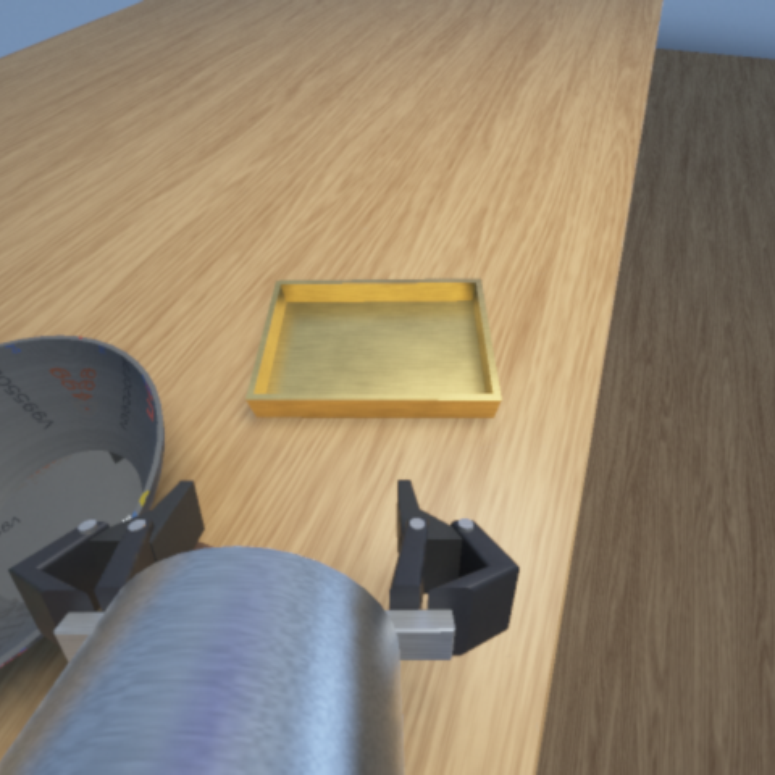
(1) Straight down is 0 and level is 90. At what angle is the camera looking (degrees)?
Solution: 33
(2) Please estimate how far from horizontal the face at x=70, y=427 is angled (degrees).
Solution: 53
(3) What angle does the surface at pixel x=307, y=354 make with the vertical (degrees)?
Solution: 90
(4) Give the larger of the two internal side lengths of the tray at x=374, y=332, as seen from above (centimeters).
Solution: 15.0
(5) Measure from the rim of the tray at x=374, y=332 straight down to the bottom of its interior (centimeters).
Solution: 1.9
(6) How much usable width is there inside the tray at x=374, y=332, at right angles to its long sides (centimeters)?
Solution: 10.0
